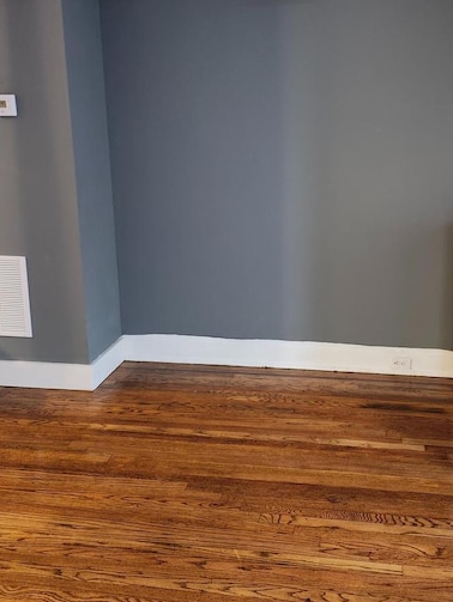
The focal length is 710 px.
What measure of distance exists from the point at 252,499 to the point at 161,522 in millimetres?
354

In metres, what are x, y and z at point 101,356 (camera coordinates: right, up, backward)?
(-0.67, -0.29, -3.92)

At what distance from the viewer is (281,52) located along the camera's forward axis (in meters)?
3.53

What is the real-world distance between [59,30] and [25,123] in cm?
48

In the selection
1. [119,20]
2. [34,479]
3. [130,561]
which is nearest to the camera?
[130,561]

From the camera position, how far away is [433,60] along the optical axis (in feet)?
11.1

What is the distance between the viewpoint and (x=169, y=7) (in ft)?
11.9

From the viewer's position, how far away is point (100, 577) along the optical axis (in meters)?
2.41

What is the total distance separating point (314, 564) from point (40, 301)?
204 centimetres

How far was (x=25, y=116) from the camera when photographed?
11.4ft

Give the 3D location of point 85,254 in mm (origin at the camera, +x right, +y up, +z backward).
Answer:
(-715, 243, -3685)

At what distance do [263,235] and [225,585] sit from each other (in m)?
1.97

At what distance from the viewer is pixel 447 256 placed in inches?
142

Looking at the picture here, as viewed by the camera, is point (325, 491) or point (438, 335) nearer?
point (325, 491)

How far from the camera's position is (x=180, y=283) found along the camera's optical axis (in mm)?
4021

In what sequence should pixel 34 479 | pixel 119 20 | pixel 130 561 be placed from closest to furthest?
1. pixel 130 561
2. pixel 34 479
3. pixel 119 20

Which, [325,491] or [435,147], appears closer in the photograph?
[325,491]

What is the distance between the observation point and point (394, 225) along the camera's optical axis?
3.63 meters

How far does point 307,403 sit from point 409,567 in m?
1.28

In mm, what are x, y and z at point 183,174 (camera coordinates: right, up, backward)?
(-228, 691, -3836)

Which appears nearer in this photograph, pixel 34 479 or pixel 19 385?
pixel 34 479

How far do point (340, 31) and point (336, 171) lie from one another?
70 centimetres

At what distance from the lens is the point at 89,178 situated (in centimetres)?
369
